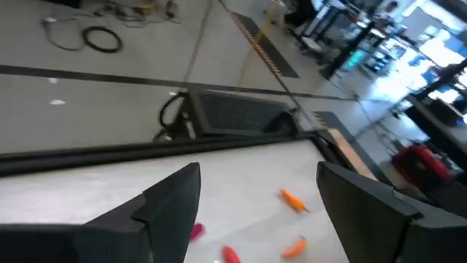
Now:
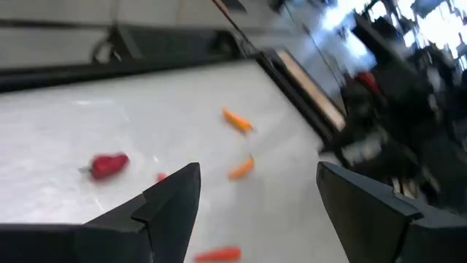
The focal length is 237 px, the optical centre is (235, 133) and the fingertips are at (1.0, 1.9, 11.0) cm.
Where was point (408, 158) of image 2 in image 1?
out of view
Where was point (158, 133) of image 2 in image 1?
[224, 208]
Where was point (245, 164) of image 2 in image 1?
[297, 245]
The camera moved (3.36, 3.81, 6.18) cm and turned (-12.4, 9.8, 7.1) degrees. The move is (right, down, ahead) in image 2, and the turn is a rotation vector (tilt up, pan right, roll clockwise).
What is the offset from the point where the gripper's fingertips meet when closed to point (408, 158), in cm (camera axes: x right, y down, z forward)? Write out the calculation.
In image 1: out of view, so can't triangulate
Depth ~ 23.7 cm
Right of the camera ~ 17.6 cm
Down from the camera ~ 2.5 cm
Offset = (right, down, depth) - fingertips = (17.6, 2.5, 23.7) - (1.0, 1.9, 11.0) = (16.6, 0.6, 12.7) cm
Between the fingers? no
